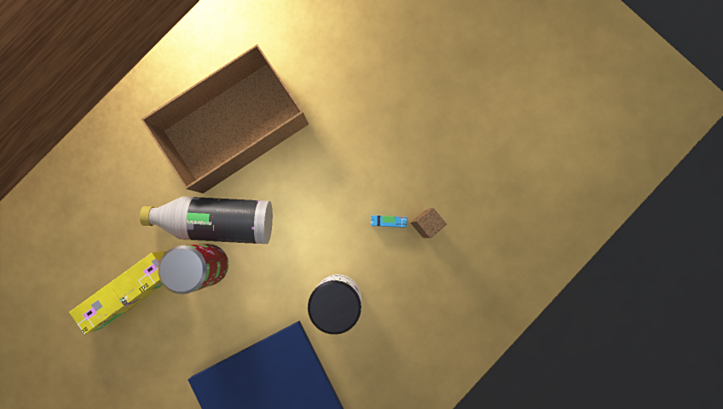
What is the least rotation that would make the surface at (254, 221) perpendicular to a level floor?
89°
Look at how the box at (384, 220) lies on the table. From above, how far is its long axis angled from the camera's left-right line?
3°
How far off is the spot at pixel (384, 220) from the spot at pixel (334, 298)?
15.5 cm
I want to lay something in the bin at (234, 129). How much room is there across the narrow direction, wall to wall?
11.7 cm
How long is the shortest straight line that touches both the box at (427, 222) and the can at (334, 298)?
12.7 cm
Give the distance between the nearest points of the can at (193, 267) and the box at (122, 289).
1.1 cm
